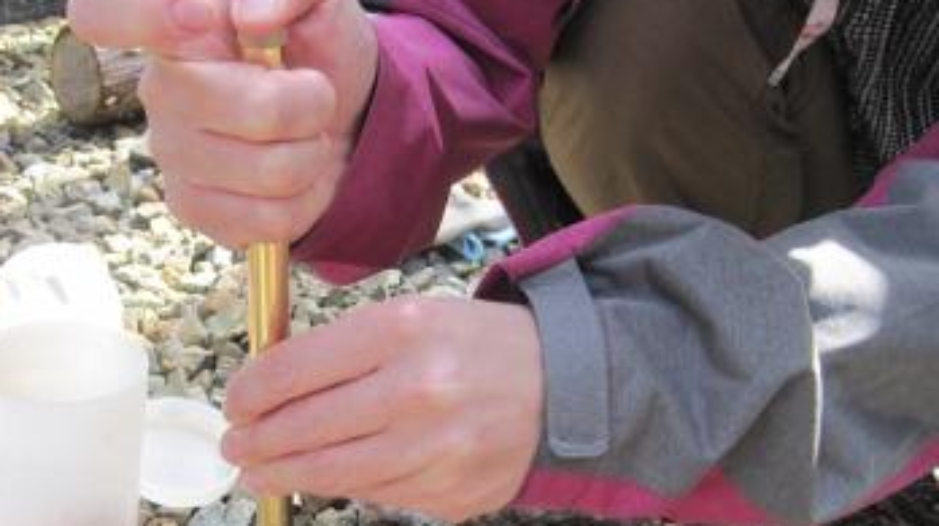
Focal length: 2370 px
Say which is more distant from the camera: the cup lid or the brass inoculation tool.
[A] the brass inoculation tool
[B] the cup lid
=> [B]
Can you estimate how far the translucent plastic container at 58,457 is from the brass inoculation tool at 273,505?
[A] 204 mm
[B] 404 mm
[C] 103 mm
=> [A]
